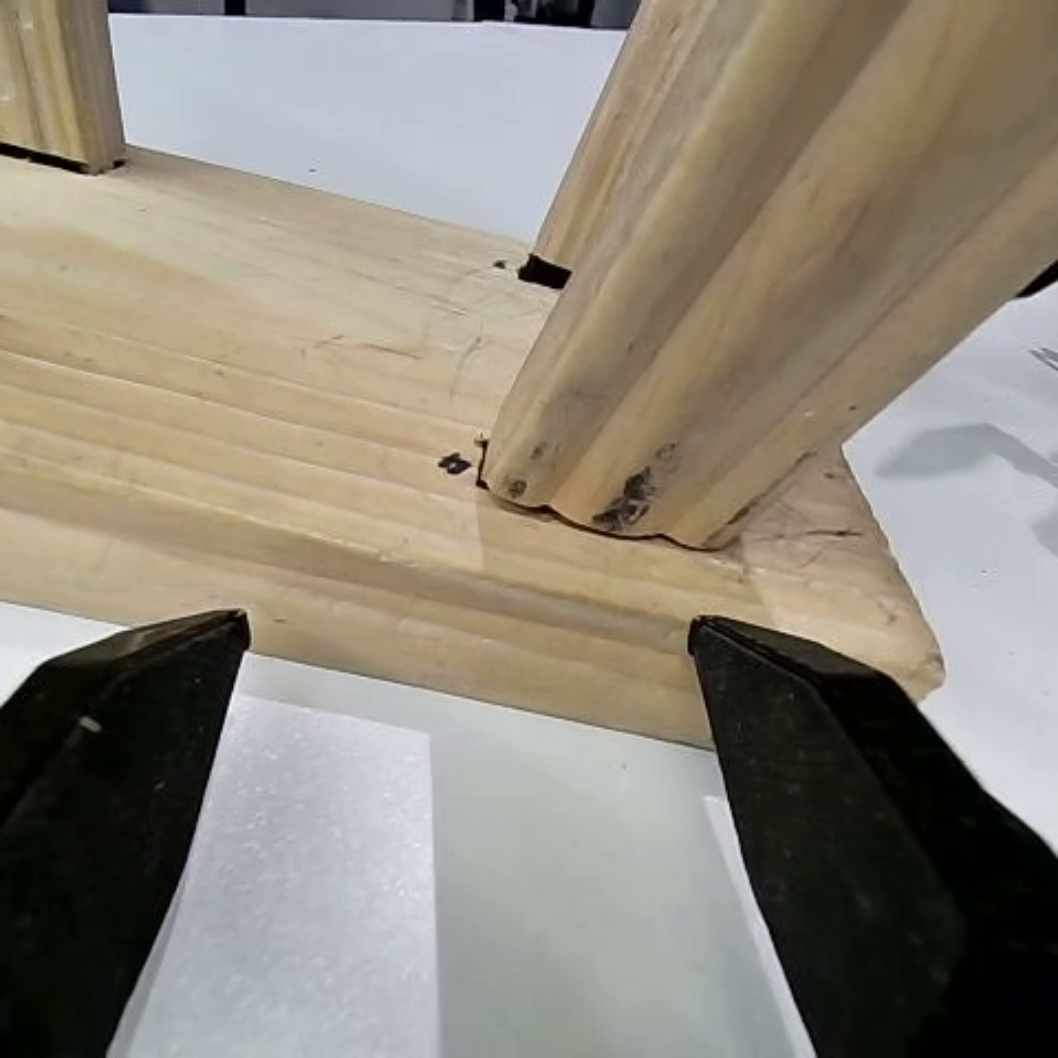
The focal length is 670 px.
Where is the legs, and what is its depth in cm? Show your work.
Position in the image: (816, 265)
Endpoints: (683, 71), (935, 360)
Size in the image = sqrt((935 - 683)**2 + (360 - 71)**2) = 383 px
Actual size ~ 5.0 cm
Distance from the camera = focal length * actual size / size in the image = 670 * 5.0 / 383 = 8.7 cm
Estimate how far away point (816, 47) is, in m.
0.067
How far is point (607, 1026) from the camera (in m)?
0.090
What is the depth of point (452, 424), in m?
0.124
